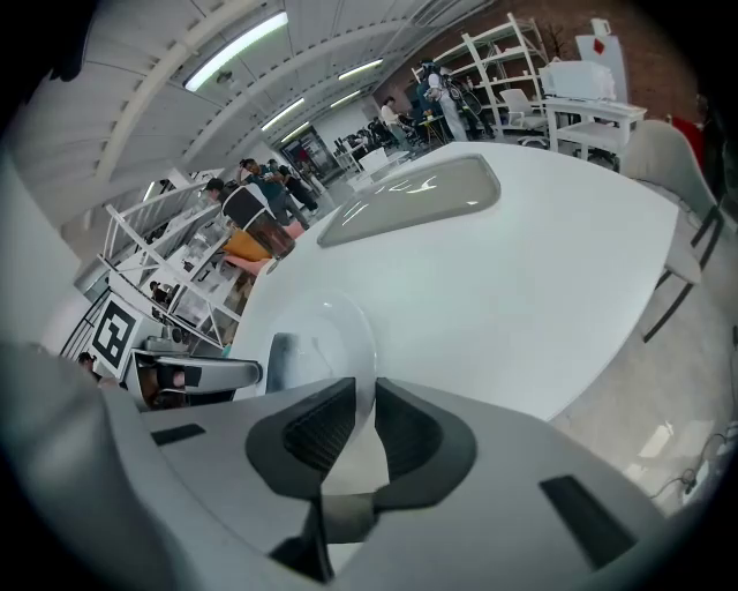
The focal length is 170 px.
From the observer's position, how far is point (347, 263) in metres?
0.28

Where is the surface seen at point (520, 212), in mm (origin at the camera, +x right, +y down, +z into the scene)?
(188, -98, 162)

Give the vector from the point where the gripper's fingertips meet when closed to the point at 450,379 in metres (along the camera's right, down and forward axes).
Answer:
(0.070, 0.013, 0.011)

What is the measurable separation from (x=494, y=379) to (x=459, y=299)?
74mm

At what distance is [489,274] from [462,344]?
0.07 m

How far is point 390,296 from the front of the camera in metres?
0.20

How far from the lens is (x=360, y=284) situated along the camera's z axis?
0.767ft

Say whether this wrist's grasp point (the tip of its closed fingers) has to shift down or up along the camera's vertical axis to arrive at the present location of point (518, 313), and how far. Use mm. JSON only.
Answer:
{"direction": "up", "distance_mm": 36}

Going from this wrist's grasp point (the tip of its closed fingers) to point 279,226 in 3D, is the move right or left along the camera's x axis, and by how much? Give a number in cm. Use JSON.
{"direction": "left", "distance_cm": 24.7}

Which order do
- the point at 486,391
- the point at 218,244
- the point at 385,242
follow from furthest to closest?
the point at 218,244, the point at 385,242, the point at 486,391

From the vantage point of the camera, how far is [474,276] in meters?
0.15

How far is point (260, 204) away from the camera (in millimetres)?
401

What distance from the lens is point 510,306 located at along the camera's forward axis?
0.399 feet

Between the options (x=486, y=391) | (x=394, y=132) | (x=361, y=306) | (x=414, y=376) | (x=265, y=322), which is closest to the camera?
(x=486, y=391)

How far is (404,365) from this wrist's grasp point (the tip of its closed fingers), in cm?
5.4

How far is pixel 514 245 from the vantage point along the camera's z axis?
0.481 ft

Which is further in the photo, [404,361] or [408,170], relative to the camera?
[408,170]

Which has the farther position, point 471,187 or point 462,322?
point 471,187

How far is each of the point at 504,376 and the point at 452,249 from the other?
14.1cm

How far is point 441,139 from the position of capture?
2.78 m

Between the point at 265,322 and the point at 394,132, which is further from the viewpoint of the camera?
the point at 394,132

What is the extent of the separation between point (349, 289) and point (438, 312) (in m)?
0.13

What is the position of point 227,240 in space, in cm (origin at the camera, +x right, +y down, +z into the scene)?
(-171.8, -64.4, 176.2)

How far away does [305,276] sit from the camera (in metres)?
0.34

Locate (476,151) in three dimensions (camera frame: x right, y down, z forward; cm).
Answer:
(26.8, -34.6, 31.4)

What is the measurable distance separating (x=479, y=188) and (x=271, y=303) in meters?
0.44

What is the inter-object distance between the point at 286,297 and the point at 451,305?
0.29 m
